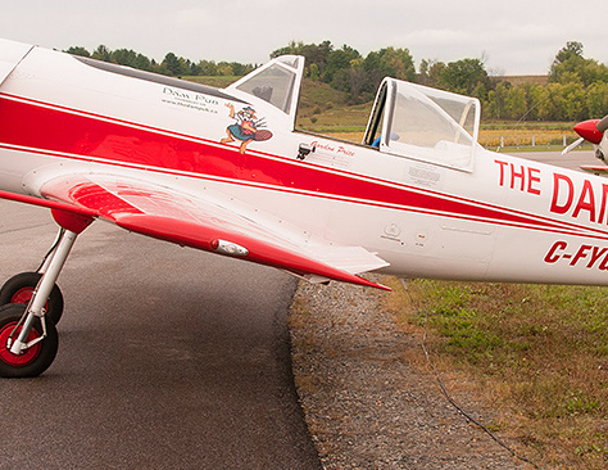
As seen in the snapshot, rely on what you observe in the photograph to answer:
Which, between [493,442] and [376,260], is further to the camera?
[376,260]

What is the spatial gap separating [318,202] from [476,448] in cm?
249

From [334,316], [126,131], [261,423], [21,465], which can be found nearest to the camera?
[21,465]

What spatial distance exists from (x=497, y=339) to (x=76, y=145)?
425cm

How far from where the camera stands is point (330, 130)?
23.4 ft

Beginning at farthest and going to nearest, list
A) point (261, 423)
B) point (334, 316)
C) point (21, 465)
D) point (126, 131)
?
1. point (334, 316)
2. point (126, 131)
3. point (261, 423)
4. point (21, 465)

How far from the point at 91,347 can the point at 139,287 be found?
9.35 ft

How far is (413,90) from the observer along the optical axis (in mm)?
7035

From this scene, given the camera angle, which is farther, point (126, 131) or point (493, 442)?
point (126, 131)

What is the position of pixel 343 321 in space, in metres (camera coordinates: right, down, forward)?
(0.42, 0.93, 8.81)

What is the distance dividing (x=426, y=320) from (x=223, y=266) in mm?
4056

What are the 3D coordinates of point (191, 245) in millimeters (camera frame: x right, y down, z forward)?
(-684, 66, 5016)

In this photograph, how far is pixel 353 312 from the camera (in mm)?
9299

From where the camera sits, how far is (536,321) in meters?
8.63

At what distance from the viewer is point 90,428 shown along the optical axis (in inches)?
207

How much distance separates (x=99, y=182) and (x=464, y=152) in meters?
3.08

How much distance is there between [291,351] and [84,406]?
228 centimetres

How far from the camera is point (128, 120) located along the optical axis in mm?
6613

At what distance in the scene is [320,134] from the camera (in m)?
6.94

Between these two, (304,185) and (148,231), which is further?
(304,185)

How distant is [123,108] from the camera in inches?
260

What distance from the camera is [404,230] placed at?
6.98 meters

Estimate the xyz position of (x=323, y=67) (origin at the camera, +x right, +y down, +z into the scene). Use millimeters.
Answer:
(249, -2082, 10170)
